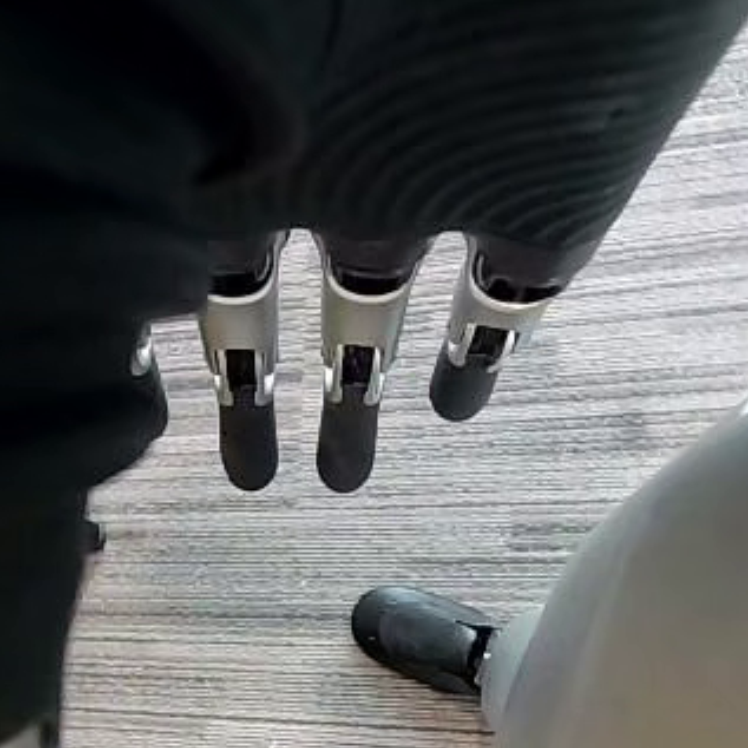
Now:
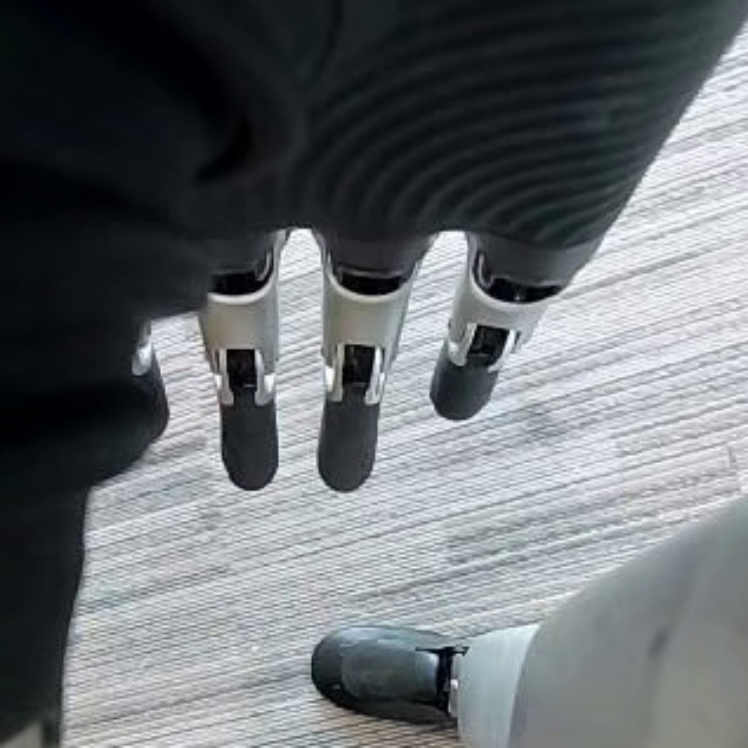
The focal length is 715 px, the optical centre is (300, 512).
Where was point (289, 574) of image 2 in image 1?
[351, 521]
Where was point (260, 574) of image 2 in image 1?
[324, 516]
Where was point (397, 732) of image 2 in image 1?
[418, 693]
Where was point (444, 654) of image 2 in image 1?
[482, 632]
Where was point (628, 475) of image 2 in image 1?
hidden
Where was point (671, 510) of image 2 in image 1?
hidden
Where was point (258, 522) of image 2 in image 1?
hidden
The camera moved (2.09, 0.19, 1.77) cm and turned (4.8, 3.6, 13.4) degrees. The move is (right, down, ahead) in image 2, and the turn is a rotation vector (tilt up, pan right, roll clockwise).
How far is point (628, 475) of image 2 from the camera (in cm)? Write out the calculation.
Match in image 1: hidden, so can't triangulate
Depth by eye ~ 51.0 cm
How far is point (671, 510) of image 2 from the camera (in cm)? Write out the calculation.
Match in image 1: hidden, so can't triangulate
Depth by eye ~ 49.7 cm
